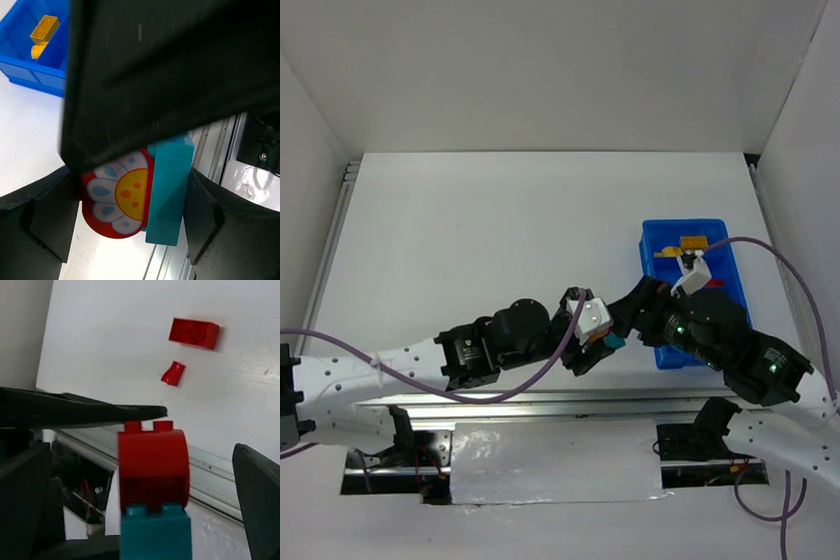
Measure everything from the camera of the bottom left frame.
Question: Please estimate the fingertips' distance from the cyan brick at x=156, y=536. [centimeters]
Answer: 3.7cm.

